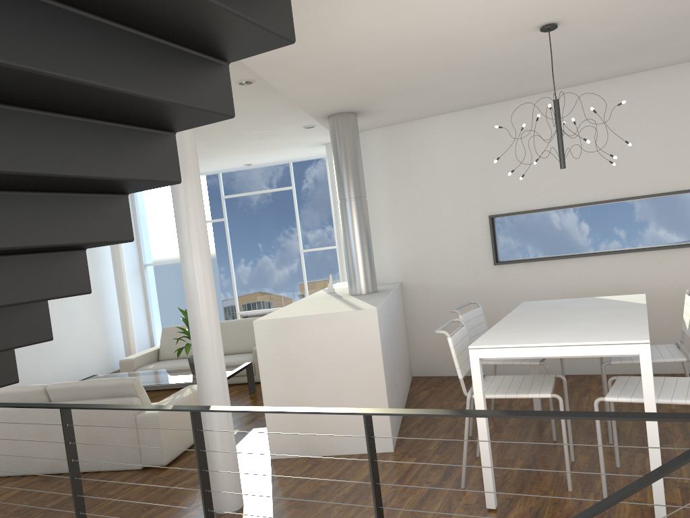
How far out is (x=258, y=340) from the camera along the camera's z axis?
3.57 metres

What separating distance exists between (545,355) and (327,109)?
8.35 ft

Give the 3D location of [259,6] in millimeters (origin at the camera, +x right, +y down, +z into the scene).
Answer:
(-226, -709, 1581)

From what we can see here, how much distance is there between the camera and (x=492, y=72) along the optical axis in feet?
12.4

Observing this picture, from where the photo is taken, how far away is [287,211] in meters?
8.05

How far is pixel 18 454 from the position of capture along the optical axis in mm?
3841

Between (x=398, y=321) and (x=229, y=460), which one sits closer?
(x=229, y=460)

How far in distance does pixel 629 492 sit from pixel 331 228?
6.70m

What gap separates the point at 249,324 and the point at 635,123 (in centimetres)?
408

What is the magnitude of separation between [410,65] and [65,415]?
2.53m

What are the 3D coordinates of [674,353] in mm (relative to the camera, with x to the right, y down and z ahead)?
(1741, 418, 3159)

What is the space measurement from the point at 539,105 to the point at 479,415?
3.57m

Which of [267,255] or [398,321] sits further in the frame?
[267,255]

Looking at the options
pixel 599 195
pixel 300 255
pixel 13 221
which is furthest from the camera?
pixel 300 255

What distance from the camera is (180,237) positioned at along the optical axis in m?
2.86

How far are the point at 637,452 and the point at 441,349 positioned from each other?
2227mm

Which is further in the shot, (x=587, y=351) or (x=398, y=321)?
(x=398, y=321)

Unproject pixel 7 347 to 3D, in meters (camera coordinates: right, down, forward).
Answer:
(-1.22, 0.26, 2.16)

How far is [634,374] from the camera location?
14.7 ft

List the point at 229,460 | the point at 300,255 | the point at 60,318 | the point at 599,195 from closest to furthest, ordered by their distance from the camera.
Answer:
the point at 229,460 → the point at 599,195 → the point at 60,318 → the point at 300,255

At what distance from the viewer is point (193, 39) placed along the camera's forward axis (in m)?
1.61

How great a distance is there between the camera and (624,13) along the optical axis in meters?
2.96

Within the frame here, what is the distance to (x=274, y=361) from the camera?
356 cm
